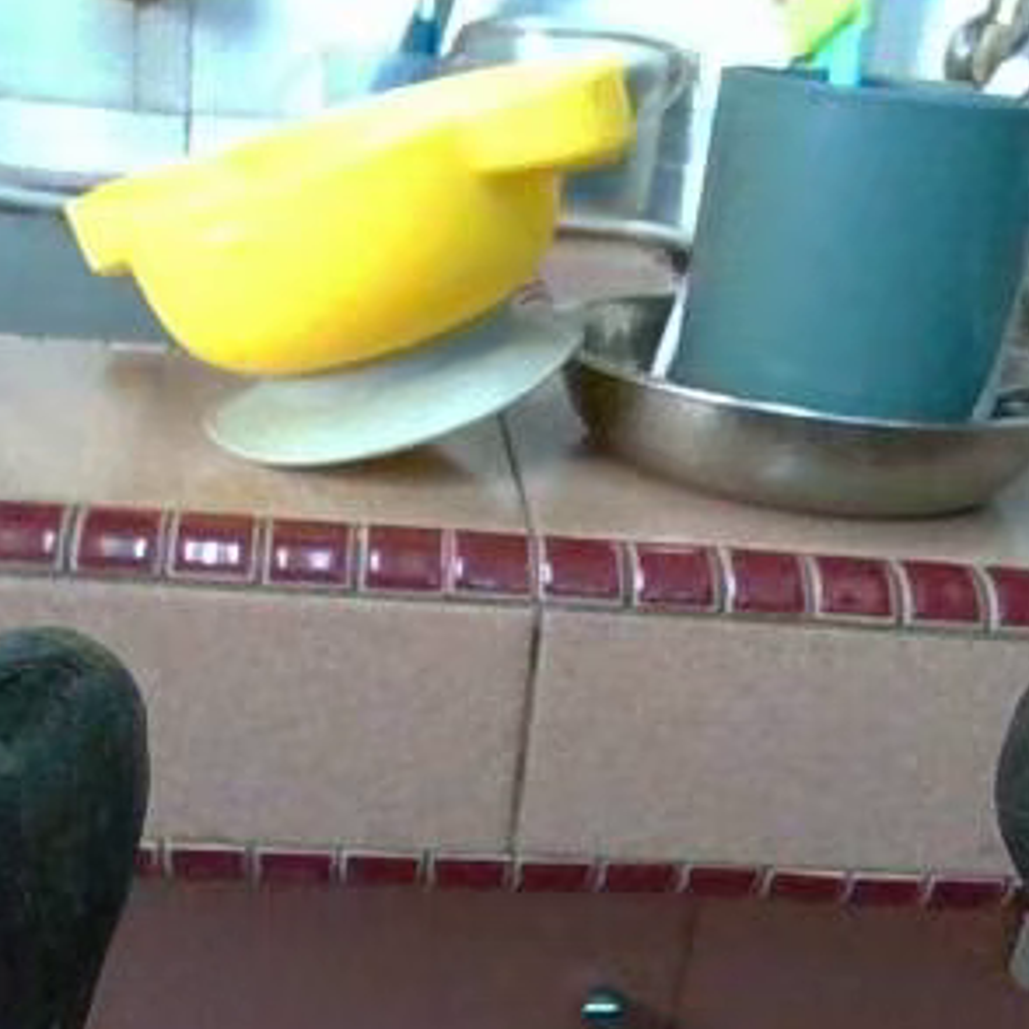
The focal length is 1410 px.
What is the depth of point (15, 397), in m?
0.370
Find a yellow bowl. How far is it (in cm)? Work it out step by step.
Location: (316, 246)
Edges: (151, 300), (627, 146)
Size in the image = √((627 - 151)² + (300 - 146)²) = 500 px
Real size ≈ 11.3 cm
Depth = focal length · real size / size in the image = 1410 · 11.3 / 500 = 31.9 cm
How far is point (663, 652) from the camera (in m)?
0.299
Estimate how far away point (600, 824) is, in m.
0.316
